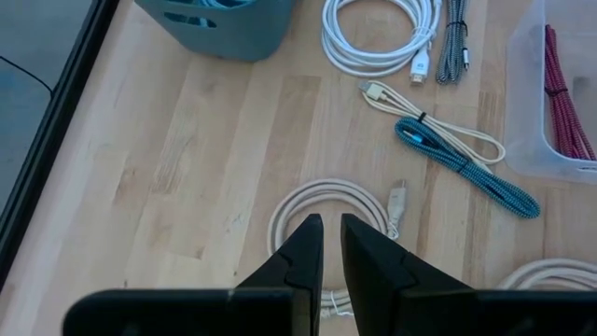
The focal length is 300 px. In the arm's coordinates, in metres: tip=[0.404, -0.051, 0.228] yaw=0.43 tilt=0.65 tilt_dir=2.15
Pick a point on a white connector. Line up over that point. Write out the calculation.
White connector: at (420, 63)
Spot straight below the gripper: (336, 250)
Error right in the picture ≈ 0.108 m
Error up in the picture ≈ 0.212 m
Picture right, in the arm's axes = (cos(yaw), sin(yaw)) = (cos(0.43), sin(0.43)) = (0.909, 0.417)
Picture up, in the arm's axes = (-sin(yaw), cos(yaw)) = (-0.417, 0.909)
Move = error right * picture right + error up * picture up = 0.108 * (0.909, 0.417) + 0.212 * (-0.417, 0.909) = (0.010, 0.238) m
Goal = tip + move = (0.404, -0.051) + (0.010, 0.238) = (0.414, 0.187) m
Length of the move = sqrt(0.010^2 + 0.238^2) = 0.238 m
Already lined up (within 0.02 m)? 0.238 >= 0.02, so no
